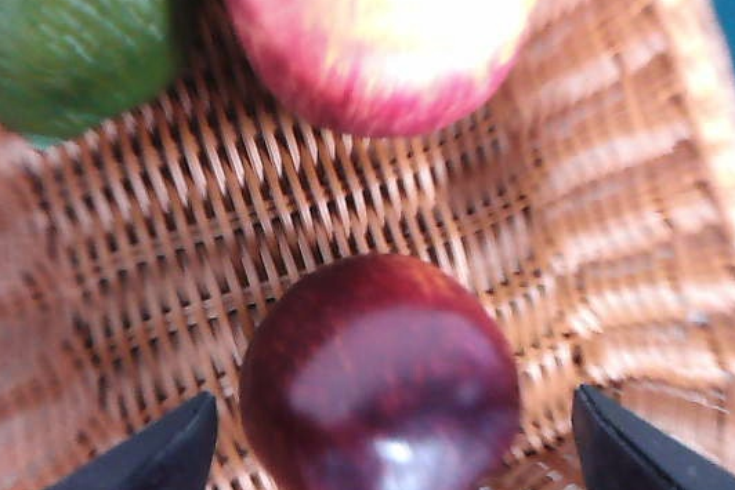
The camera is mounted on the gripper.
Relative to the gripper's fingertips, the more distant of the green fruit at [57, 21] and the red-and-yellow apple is the green fruit.
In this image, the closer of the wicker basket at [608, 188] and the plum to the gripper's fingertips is the plum.
